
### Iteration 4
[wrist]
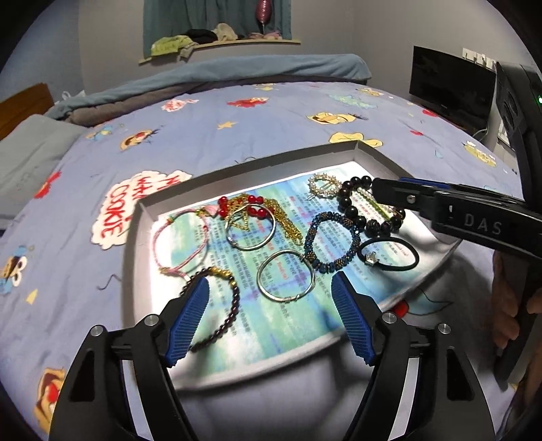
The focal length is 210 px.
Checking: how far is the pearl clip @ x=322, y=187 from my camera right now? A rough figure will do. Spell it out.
Two hundred forty millimetres
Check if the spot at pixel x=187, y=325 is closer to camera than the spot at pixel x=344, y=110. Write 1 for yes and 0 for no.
1
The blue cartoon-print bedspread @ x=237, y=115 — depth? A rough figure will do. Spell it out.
Four hundred seventy-four millimetres

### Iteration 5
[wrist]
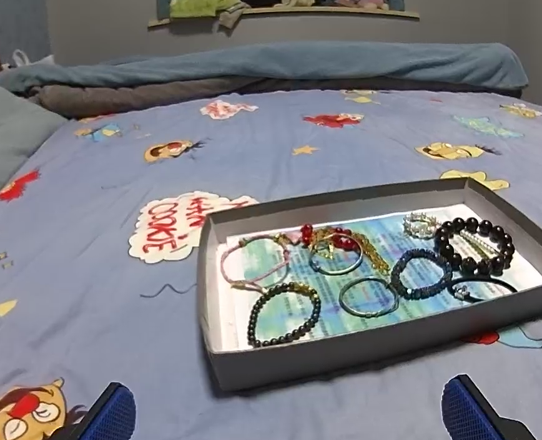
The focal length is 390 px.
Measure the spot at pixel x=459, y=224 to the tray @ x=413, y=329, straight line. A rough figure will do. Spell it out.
One hundred eighty-four millimetres
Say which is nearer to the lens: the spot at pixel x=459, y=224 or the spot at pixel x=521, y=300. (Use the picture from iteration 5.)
The spot at pixel x=521, y=300
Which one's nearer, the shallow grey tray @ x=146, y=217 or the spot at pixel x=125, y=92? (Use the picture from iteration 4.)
The shallow grey tray @ x=146, y=217
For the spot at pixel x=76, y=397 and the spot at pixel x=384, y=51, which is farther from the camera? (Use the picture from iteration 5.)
The spot at pixel x=384, y=51
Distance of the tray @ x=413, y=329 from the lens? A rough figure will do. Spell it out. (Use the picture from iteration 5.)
Two hundred twenty-one millimetres
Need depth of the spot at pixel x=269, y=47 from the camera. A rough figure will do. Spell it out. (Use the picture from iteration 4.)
One thousand five hundred seventy millimetres
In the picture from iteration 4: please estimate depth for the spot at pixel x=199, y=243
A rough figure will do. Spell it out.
One hundred ninety-three millimetres
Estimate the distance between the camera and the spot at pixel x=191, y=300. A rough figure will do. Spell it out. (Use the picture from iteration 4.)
Eighty-eight millimetres
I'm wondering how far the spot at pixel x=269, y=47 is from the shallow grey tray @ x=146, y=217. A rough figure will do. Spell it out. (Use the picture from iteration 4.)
Two thousand two hundred fifty-six millimetres
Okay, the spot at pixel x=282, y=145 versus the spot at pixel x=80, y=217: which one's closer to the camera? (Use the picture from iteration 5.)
The spot at pixel x=80, y=217
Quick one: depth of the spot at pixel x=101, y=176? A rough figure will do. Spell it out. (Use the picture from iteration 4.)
Three hundred seven millimetres
